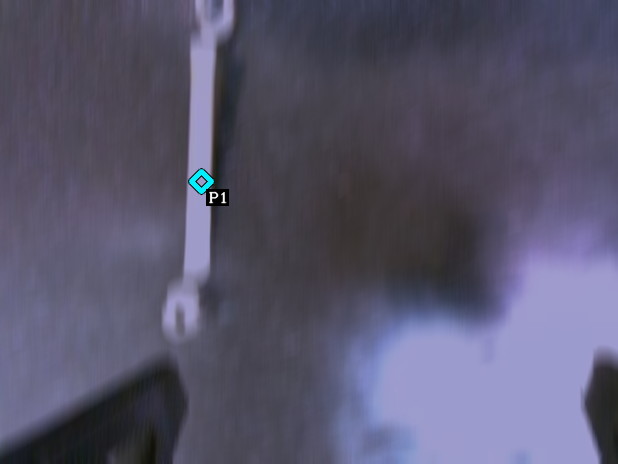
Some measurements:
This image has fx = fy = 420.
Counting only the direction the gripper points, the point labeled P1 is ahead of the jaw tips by 15 centimeters.
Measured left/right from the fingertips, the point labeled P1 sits 11 centimeters to the left.
